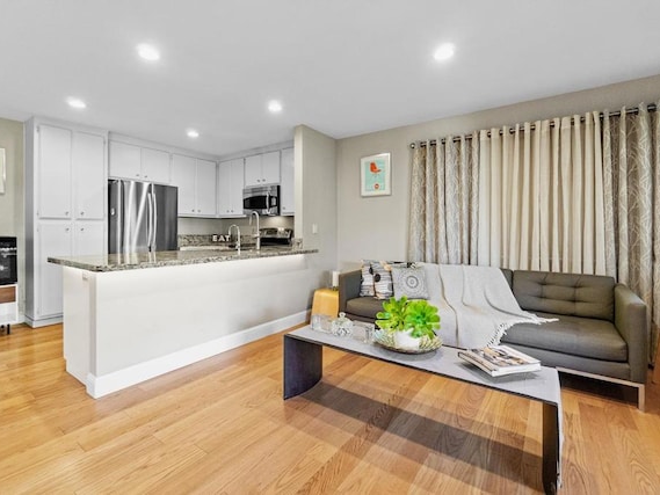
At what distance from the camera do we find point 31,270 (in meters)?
3.82

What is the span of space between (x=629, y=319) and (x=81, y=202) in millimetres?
5531

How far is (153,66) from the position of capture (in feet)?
8.65

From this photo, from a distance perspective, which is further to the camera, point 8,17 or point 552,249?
point 552,249

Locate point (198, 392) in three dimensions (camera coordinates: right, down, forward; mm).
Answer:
(-958, 1057, 2422)

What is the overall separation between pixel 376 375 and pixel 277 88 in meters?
2.69

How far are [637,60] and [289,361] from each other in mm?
3493

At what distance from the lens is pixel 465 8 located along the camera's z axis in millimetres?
2046

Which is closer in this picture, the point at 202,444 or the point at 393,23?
the point at 202,444

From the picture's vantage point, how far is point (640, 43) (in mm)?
2487

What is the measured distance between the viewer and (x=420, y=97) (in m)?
3.37

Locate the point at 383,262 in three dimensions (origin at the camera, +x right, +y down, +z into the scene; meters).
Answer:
(0.61, 0.17, 3.95)

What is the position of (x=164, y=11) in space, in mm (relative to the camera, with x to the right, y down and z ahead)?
(-993, -1415, 1974)

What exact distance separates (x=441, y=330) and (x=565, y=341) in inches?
34.5

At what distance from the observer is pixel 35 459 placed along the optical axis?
1.67 m

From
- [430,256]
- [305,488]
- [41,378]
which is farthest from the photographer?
[430,256]

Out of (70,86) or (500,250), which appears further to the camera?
(500,250)

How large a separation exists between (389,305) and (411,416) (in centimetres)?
76

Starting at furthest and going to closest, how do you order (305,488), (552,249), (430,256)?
(430,256) → (552,249) → (305,488)

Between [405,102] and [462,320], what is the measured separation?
220 cm

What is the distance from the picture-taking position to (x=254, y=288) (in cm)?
354

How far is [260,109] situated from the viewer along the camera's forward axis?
3628 mm

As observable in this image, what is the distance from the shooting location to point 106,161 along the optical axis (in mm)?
4305
